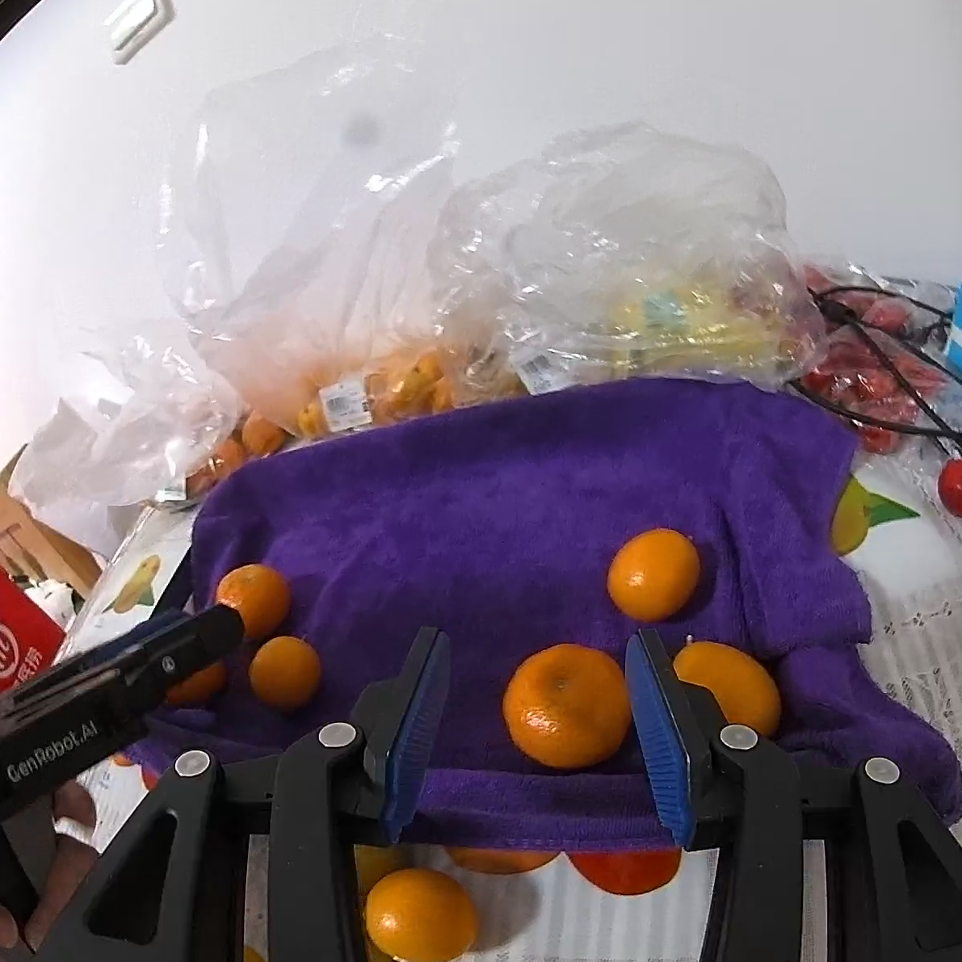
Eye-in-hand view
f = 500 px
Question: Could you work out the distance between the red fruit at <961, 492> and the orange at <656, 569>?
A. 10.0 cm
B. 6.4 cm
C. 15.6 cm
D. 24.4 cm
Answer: C.

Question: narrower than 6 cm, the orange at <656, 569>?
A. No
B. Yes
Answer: B.

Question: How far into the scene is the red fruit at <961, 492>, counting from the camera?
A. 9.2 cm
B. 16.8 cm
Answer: B.

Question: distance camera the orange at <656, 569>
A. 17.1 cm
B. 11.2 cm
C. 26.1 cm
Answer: A.

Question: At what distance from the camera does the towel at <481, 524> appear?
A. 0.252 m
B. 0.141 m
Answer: A.

